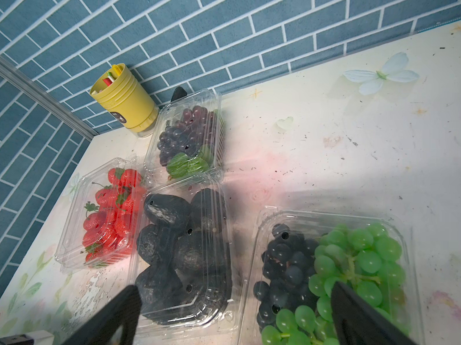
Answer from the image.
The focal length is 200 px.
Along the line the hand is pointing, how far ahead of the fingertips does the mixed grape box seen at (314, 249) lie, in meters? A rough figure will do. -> 0.09 meters
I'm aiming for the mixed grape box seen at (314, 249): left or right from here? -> Right
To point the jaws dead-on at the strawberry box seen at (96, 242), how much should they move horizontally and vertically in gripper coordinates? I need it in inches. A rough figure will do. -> Left: 10 inches / down: 7 inches
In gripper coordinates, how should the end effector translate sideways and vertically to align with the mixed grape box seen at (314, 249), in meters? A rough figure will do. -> Right: 0.09 meters / down: 0.07 meters
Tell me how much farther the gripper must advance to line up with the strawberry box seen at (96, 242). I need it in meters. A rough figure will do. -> 0.21 meters
